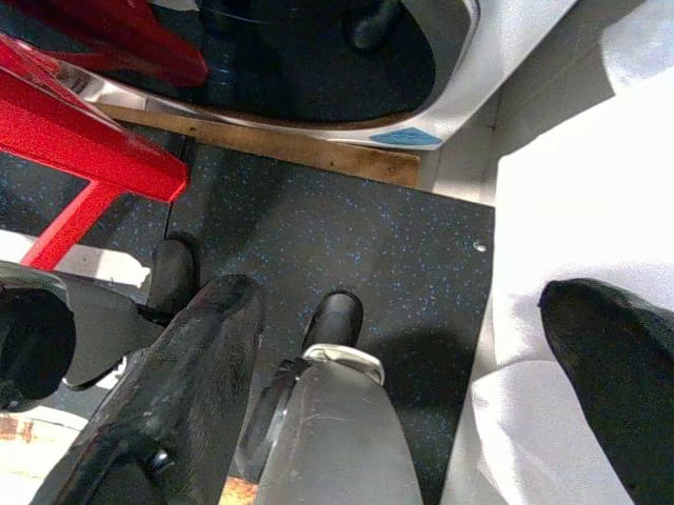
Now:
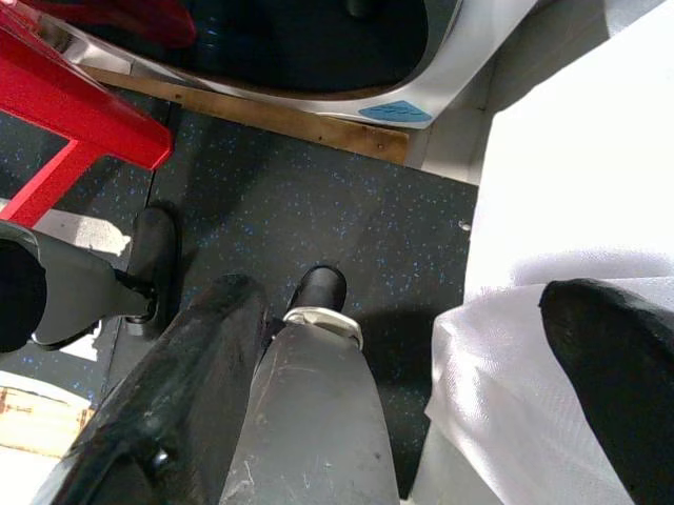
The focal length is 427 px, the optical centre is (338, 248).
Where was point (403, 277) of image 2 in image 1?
[420, 300]
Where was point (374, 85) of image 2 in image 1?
[384, 116]
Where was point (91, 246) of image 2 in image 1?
[112, 279]
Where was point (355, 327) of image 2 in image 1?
[376, 363]
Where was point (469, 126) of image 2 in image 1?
[479, 145]
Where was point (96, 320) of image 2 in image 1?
[121, 357]
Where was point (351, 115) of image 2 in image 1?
[361, 140]
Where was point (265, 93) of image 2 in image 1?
[277, 124]
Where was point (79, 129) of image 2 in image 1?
[100, 170]
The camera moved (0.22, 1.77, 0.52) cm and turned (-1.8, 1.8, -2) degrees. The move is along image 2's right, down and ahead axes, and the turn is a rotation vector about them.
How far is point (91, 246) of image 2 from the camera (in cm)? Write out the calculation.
Match in image 1: (112, 279)
Lens distortion: small
Without the rotation = (112, 279) rotated by (1.8, -1.8, 2) degrees = (94, 258)
Shift in y = 258 - 246 = 12 px
Pixels from centre = 258 - 248 = 10 px
Depth = (focal length × move down - pixels from centre × move ahead) / shift = (427 × 1.77 - 10 × 0.52) / 12 = (755.79 - 5.2) / 12 = 750.59 / 12 = 62.5 cm
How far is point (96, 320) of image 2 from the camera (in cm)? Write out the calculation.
Match in image 1: (121, 357)
Lens distortion: small
Without the rotation = (121, 357) rotated by (1.8, -1.8, 2) degrees = (102, 337)
Shift in y = 337 - 320 = 17 px
Pixels from centre = 337 - 248 = 89 px
Depth = (focal length × move down - pixels from centre × move ahead) / shift = (427 × 1.77 - 89 × 0.52) / 17 = (755.79 - 46.28) / 17 = 709.51 / 17 = 41.7 cm
